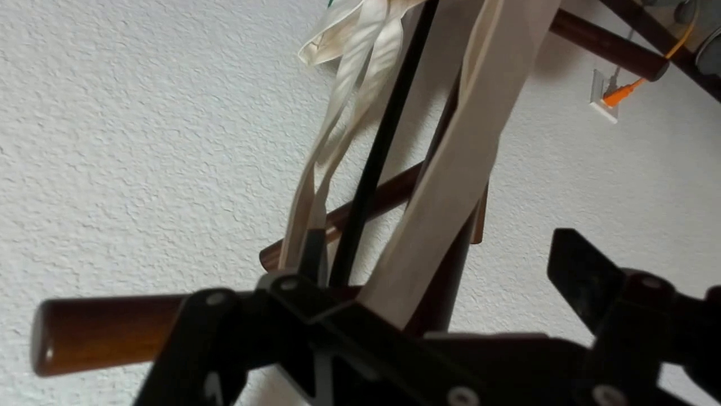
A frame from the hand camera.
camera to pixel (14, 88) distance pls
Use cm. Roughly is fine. 38 cm
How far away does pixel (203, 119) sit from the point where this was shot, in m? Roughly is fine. 0.46 m
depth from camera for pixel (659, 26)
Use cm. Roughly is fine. 114 cm
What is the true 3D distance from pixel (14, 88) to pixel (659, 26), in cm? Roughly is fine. 142 cm
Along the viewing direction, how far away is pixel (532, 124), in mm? 696 mm
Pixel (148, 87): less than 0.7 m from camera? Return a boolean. True
